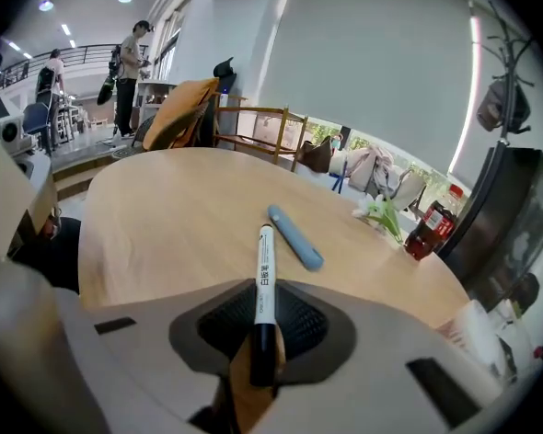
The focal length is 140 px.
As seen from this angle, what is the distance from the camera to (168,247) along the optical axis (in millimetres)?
119

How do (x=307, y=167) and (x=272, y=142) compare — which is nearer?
(x=307, y=167)

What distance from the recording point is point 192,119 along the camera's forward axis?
1.644ft

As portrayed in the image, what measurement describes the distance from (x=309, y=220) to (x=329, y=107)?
3.785ft

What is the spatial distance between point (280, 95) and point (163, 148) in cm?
116.1

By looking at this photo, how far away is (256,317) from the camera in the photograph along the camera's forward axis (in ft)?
0.31

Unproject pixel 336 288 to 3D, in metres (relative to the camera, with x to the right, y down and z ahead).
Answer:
(0.068, 0.074, 0.128)

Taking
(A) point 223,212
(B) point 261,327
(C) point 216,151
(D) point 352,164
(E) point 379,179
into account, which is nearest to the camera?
(B) point 261,327

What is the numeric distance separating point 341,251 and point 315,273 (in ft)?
0.21

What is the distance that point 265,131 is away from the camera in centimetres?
111.8

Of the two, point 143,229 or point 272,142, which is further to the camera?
point 272,142

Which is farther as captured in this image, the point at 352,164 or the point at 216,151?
the point at 352,164

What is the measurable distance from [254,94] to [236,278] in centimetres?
162.1

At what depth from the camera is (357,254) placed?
0.18 m

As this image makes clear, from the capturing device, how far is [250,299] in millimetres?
94

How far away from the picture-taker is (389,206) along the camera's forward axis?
241 mm

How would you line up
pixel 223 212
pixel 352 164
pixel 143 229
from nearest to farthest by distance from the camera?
pixel 143 229, pixel 223 212, pixel 352 164

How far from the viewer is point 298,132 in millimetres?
1060

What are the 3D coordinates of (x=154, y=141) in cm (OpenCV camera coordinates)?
(-46.4, -29.9, 40.2)

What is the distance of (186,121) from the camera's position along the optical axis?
473 mm

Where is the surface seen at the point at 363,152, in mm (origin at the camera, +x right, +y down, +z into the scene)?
(620, -433, 786)

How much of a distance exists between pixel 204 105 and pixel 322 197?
0.69 m

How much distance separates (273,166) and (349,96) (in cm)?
98.5
